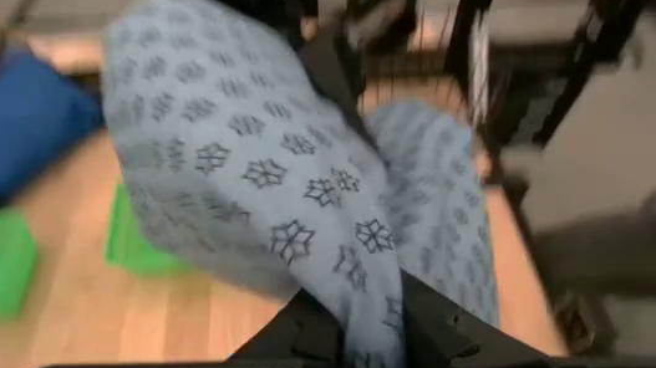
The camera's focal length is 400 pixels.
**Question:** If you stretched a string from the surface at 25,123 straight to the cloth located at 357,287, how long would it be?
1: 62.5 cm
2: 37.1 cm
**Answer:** 1

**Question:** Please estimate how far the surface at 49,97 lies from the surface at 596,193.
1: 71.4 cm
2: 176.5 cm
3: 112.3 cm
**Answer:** 2

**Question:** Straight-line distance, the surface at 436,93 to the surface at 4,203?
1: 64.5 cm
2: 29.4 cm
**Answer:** 1

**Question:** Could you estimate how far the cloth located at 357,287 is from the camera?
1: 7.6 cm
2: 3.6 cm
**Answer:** 1

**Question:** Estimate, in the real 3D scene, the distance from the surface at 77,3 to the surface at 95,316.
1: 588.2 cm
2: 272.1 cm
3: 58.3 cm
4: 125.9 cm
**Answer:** 2

